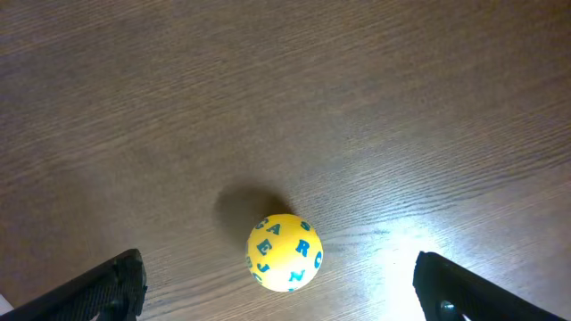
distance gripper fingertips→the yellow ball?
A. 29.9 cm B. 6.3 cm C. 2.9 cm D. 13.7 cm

D

